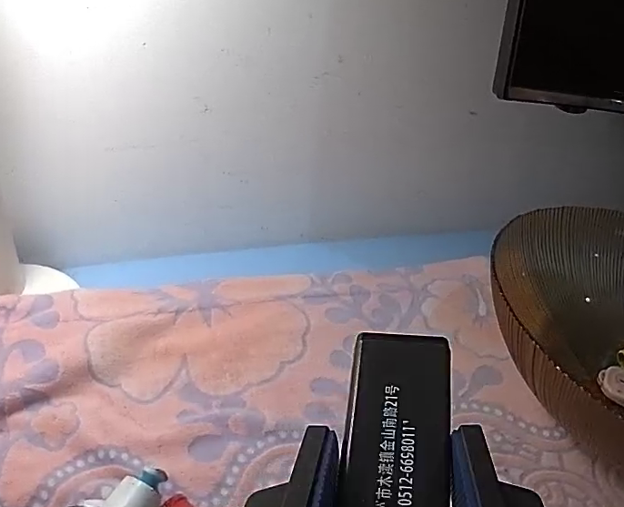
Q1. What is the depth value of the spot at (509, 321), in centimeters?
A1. ~26.1 centimeters.

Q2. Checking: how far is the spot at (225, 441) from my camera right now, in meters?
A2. ~0.279 meters.

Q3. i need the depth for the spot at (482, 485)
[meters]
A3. ~0.089 meters.

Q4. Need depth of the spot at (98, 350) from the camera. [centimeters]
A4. ~31.4 centimeters.

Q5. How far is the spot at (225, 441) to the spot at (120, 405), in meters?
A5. ~0.066 meters.

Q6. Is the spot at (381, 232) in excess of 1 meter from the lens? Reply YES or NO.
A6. NO.

